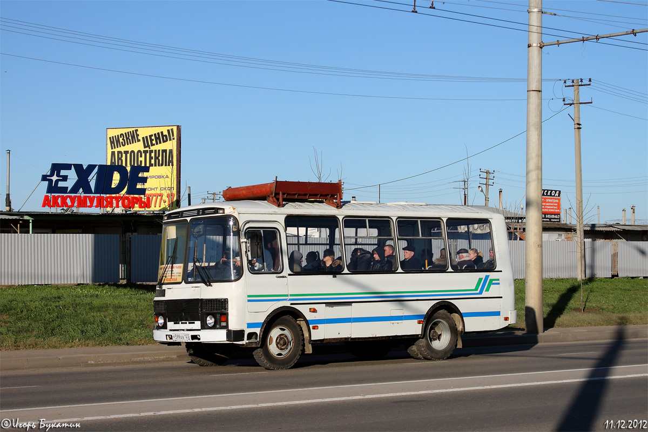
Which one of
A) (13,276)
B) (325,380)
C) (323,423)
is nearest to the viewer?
(323,423)

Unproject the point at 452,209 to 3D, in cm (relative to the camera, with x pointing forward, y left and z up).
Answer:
(1437, -271, 13)

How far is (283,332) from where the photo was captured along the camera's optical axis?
38.2ft

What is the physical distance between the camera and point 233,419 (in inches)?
292

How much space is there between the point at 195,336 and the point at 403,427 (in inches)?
196

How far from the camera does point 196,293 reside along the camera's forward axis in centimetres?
1126

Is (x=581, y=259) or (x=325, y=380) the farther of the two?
(x=581, y=259)

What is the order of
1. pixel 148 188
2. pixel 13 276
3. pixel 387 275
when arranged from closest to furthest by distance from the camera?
pixel 387 275
pixel 13 276
pixel 148 188

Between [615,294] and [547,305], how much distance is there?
6.32 m

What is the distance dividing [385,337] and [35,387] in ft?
19.8

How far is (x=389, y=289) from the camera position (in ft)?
42.3

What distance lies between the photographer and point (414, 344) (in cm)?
1353

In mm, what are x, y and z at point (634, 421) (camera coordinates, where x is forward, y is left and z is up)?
(7555, -3433, -2274)

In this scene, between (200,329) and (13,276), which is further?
(13,276)

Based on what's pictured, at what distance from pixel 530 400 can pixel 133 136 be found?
3353cm

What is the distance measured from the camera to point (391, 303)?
12.9 m

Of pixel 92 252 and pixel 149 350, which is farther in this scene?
pixel 92 252

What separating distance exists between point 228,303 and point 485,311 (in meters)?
5.77

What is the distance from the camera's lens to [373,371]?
1174cm

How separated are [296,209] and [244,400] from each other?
14.4ft

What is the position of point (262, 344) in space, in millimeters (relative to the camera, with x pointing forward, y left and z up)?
(11414, 1025, -2153)

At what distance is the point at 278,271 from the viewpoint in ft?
38.2

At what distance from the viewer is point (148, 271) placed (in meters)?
29.2
